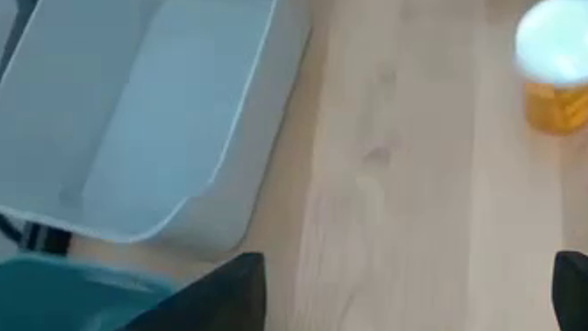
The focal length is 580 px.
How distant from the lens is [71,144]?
1.238ft

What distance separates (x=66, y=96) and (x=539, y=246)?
0.951 feet

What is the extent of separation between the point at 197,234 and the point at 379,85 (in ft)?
0.453

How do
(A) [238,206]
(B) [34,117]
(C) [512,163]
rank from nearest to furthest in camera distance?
(C) [512,163] < (A) [238,206] < (B) [34,117]

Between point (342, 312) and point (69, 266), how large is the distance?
0.135m

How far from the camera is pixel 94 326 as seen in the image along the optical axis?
34.5 cm

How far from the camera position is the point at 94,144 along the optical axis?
0.394 m

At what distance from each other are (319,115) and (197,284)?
263 mm

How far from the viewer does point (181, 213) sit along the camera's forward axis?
270mm

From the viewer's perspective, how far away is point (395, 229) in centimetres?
30.7

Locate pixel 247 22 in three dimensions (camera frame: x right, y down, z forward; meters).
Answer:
(-0.030, -0.096, 0.393)

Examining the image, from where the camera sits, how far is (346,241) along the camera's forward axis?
0.315 m

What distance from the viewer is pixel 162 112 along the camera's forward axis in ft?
1.281

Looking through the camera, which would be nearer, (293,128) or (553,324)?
(553,324)

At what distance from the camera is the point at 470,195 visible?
298mm

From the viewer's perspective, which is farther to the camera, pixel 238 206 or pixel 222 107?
pixel 222 107

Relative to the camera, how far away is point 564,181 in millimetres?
283

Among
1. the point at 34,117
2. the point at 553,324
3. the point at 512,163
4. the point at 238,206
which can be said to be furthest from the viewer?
the point at 34,117

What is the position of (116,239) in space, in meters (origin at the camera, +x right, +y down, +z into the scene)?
(-0.080, 0.034, 0.270)

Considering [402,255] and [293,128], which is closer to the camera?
[402,255]

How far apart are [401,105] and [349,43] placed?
57 mm

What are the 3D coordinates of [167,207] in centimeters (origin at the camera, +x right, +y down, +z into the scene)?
(-7.6, 2.6, 36.2)

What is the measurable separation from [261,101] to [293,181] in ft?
0.169
